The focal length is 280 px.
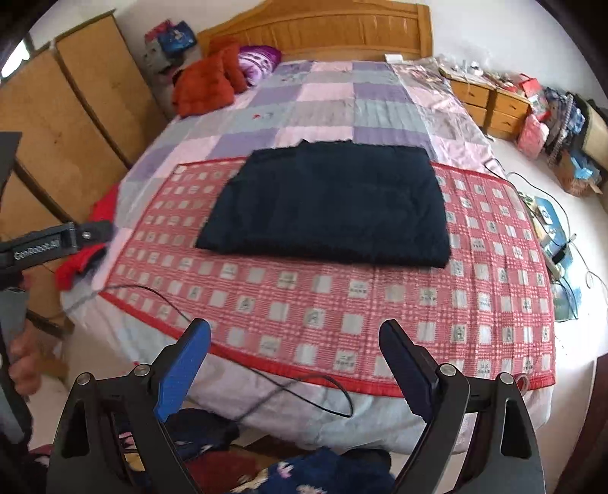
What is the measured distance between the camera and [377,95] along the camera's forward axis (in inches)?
39.74

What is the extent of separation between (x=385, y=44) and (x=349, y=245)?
1.761 metres

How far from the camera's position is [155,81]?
1748 millimetres

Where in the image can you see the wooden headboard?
(323, 30)

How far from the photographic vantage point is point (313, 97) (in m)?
1.086

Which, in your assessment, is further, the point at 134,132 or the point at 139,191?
the point at 134,132

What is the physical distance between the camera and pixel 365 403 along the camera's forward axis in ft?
1.379

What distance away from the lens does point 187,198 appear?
843 mm

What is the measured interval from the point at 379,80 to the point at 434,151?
68.8cm

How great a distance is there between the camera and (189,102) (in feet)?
4.268

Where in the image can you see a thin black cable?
[265, 395]

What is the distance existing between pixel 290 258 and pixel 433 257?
314mm

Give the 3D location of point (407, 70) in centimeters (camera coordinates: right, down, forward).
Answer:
(59.0, -111.8, 115.4)

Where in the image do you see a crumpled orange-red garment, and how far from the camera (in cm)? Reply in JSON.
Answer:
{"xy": [205, 87], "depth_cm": 124.2}

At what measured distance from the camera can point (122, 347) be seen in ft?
1.909

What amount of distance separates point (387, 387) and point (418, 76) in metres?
1.496

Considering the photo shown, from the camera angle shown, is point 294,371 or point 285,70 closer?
point 294,371

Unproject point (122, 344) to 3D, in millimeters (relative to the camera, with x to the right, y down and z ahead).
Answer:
(-493, 212, 586)

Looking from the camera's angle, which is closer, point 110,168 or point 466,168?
point 466,168

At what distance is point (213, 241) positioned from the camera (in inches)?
26.25
